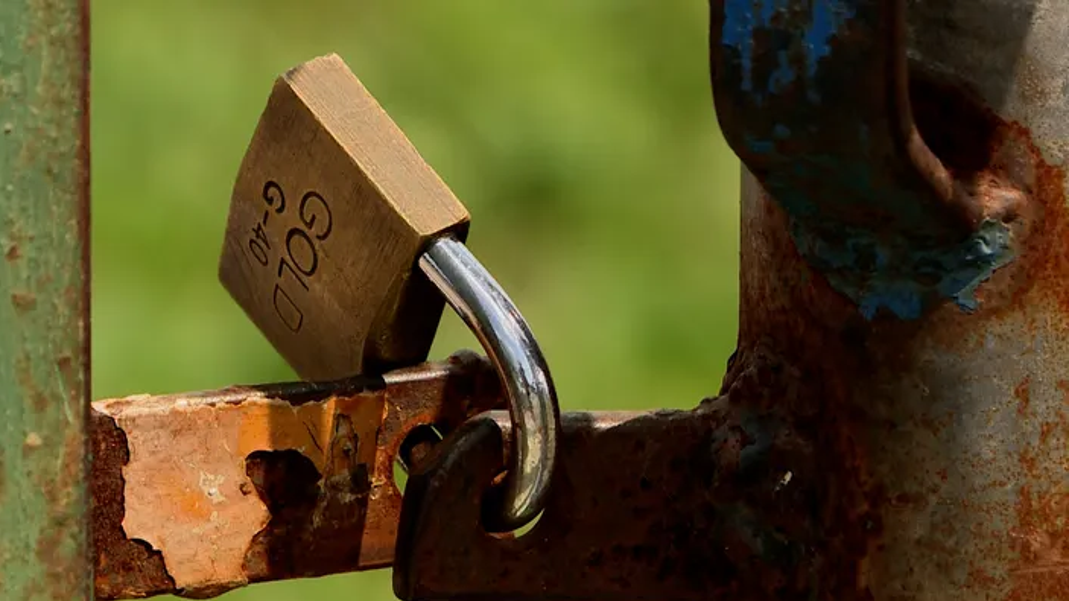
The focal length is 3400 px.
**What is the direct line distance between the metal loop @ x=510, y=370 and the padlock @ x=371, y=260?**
Approximately 23 mm.

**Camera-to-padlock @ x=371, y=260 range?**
Approximately 399 mm.

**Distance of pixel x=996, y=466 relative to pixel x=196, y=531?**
Approximately 89 mm.

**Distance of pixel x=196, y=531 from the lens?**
Approximately 382 mm.

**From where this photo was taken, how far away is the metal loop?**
Approximately 389 mm.

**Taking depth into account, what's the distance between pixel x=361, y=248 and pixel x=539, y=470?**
Approximately 35 mm.

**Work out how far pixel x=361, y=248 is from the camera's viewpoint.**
Approximately 400 mm.

